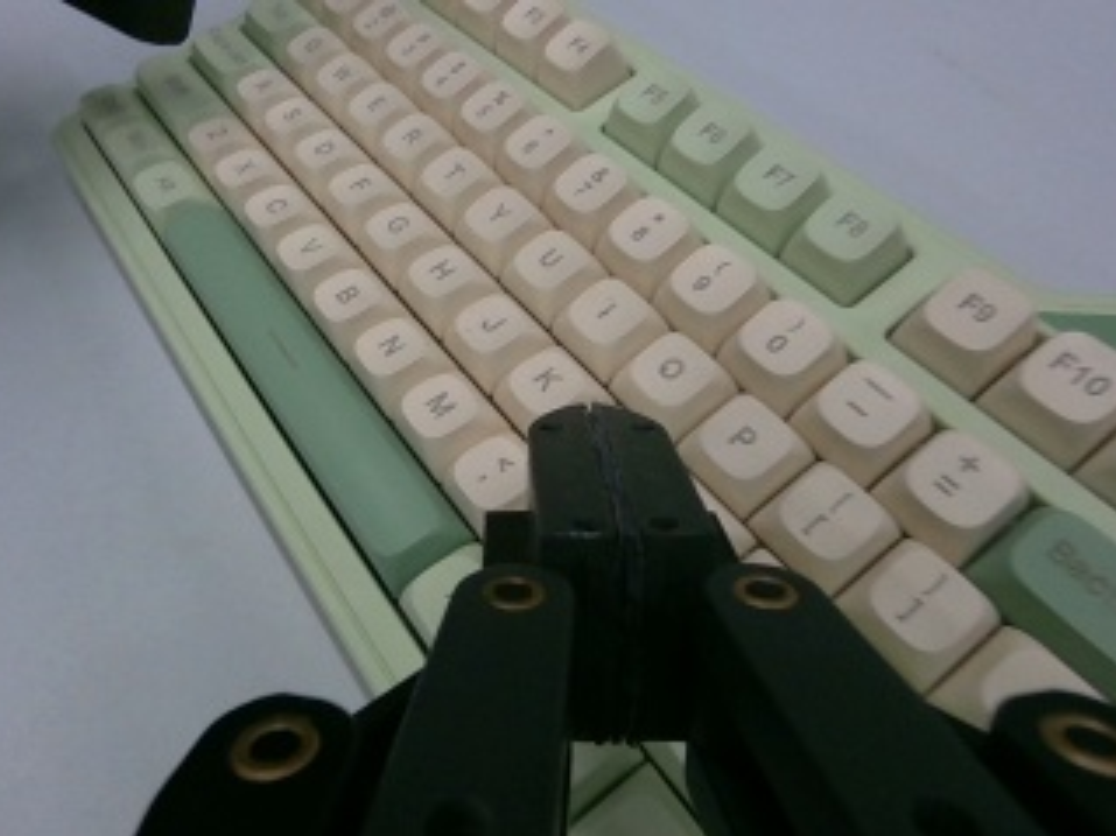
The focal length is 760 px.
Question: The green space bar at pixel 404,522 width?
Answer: 0.018 m

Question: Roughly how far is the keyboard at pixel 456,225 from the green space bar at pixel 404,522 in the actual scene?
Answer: 0.075 m

